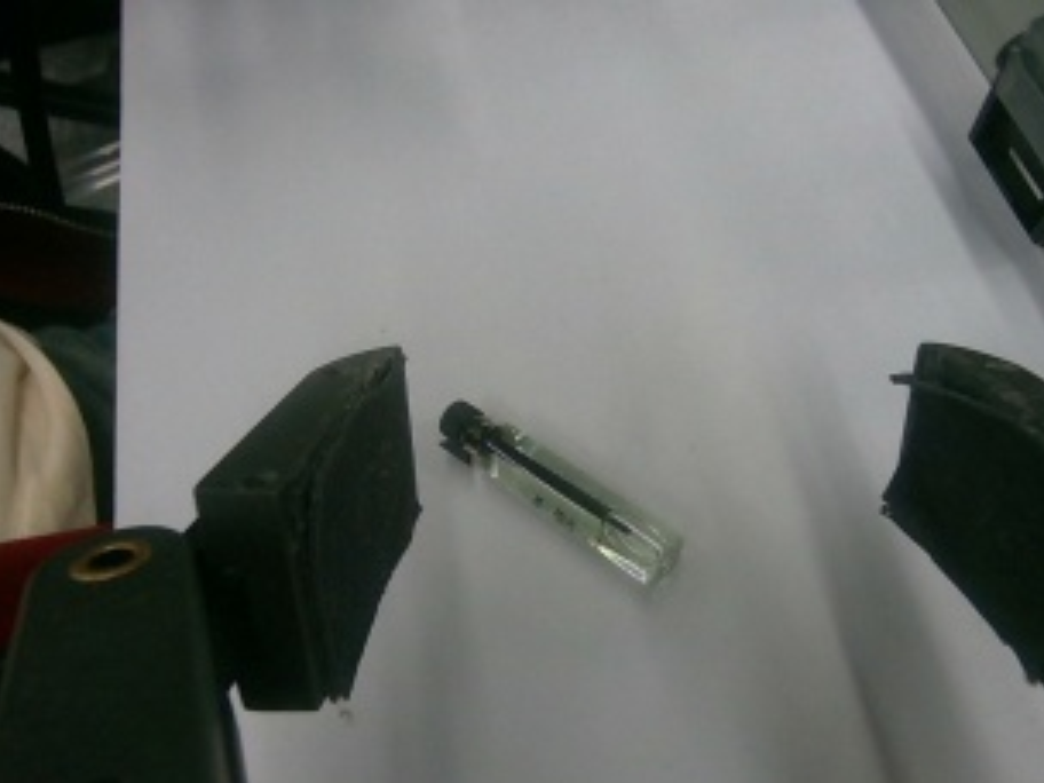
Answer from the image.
Q: I want to know how far the vial at [626, 537] is from the camera.
Options: 3.1 centimeters | 13.1 centimeters | 6.4 centimeters
A: 13.1 centimeters
Q: The vial at [626, 537] — real length?
Options: 5.2 centimeters | 8.4 centimeters
A: 5.2 centimeters
Q: How wide is the vial at [626, 537] where the fingers would close on it?
A: 1.0 centimeters.
